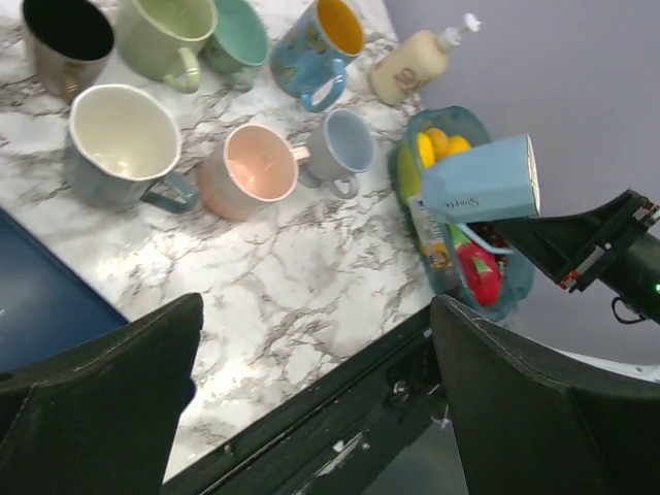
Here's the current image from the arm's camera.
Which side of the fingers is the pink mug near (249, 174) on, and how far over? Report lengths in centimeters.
9.4 cm left.
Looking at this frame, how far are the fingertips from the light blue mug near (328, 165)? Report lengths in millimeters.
379 mm.
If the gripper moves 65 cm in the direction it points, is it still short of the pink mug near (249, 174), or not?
No.
